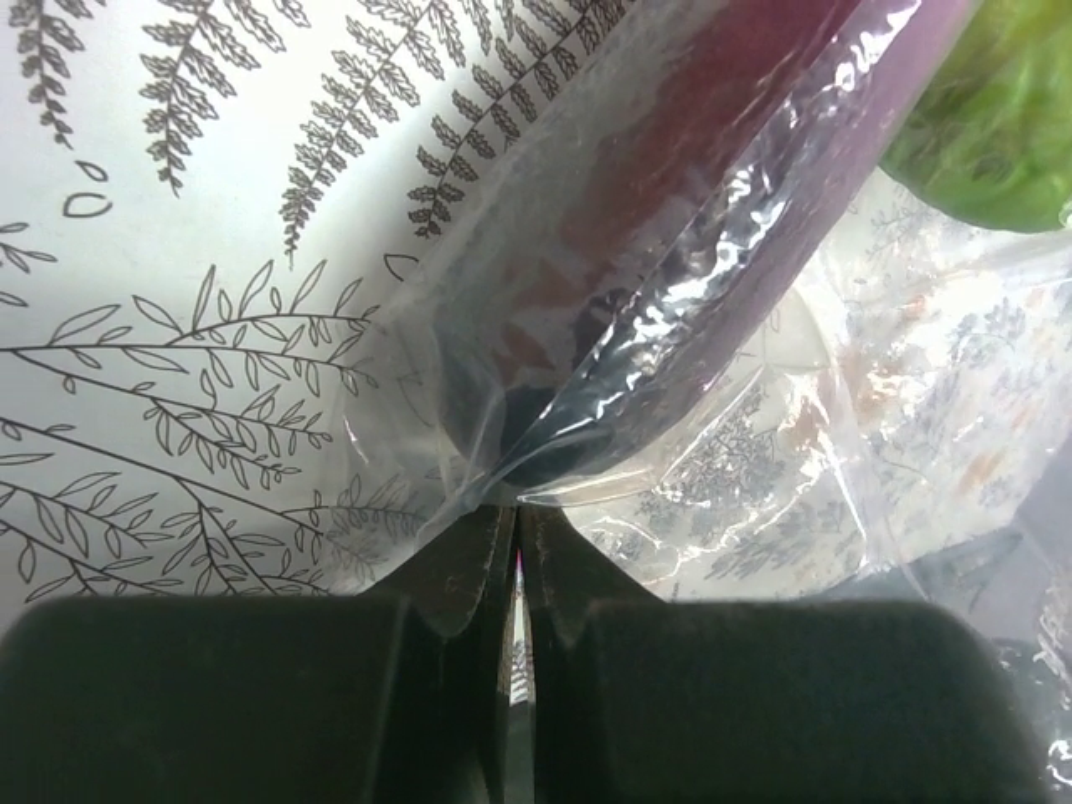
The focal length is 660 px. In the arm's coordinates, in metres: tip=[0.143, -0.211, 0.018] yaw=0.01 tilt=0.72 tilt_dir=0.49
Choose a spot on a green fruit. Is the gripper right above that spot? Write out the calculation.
Green fruit: pixel (980, 149)
Where the gripper would land: (505, 477)
Offset right in the image ≈ 0.079 m
Offset up in the image ≈ 0.071 m
Image right, in the arm's axes = (cos(yaw), sin(yaw)) = (cos(0.01), sin(0.01)) = (1.000, 0.010)
Image up, in the arm's axes = (-sin(yaw), cos(yaw)) = (-0.010, 1.000)
Move = offset right × image right + offset up × image up = 0.079 × (1.000, 0.010) + 0.071 × (-0.010, 1.000) = (0.078, 0.072) m
New position = tip + move = (0.143, -0.211) + (0.078, 0.072) = (0.221, -0.139) m
Length of the move = √(0.078² + 0.072²) = 0.106 m
Lined up (within 0.02 m)? 0.106 ≥ 0.02, so no
